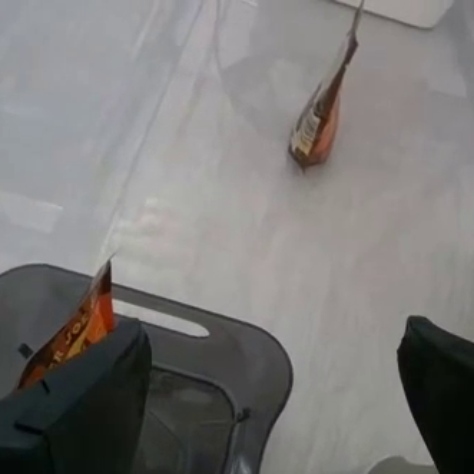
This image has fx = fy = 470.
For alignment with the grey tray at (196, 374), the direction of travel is left.
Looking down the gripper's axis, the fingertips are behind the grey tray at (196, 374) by 5.5 inches.
